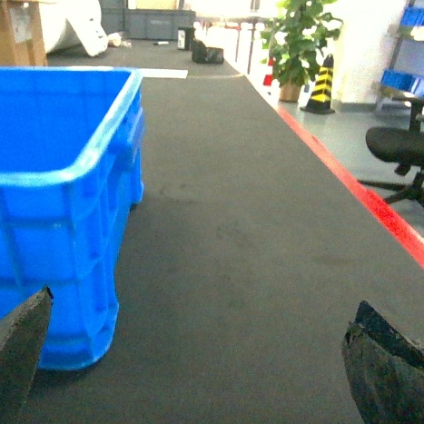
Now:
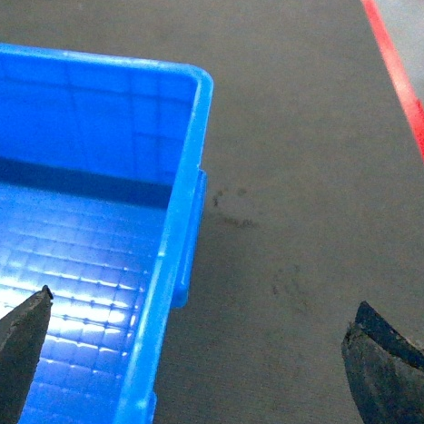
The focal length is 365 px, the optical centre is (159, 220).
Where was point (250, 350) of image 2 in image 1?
[204, 271]
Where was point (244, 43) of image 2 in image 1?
[175, 115]
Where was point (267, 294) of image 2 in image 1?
[213, 239]
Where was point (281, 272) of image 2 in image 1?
[224, 226]
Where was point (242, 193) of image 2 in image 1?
[184, 187]
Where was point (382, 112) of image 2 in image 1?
[287, 142]
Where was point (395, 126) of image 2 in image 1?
[298, 148]
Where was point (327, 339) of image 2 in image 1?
[269, 259]
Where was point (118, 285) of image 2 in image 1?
hidden
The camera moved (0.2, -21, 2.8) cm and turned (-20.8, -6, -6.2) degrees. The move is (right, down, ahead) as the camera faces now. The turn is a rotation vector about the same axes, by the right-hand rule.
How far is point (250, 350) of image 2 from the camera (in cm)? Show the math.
In image 1: (204, 271)
Lens distortion: small
With the camera's turn undone = (204, 271) rotated by (20.8, 6, 6.2) degrees = (246, 144)
Disparity in y = 144 − 350 = -206 px
Pixels from centre = 144 − 220 = -76 px
Depth = (focal length × move down − pixels from centre × move ahead) ÷ disparity = (365 × (-21) − (-76) × 2.8) ÷ (-206) = (-7665 − (-212.8)) ÷ (-206) = -7452.2 ÷ (-206) = 36.2 cm
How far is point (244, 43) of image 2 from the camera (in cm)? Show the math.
In image 1: (175, 115)
Lens distortion: small
With the camera's turn undone = (175, 115) rotated by (20.8, 6, 6.2) degrees = (243, -51)
Disparity in y = -51 − 43 = -94 px
Pixels from centre = -51 − 220 = -271 px
Depth = (focal length × move down − pixels from centre × move ahead) ÷ disparity = (365 × (-21) − (-271) × 2.8) ÷ (-94) = (-7665 − (-758.8)) ÷ (-94) = -6906.2 ÷ (-94) = 73.5 cm
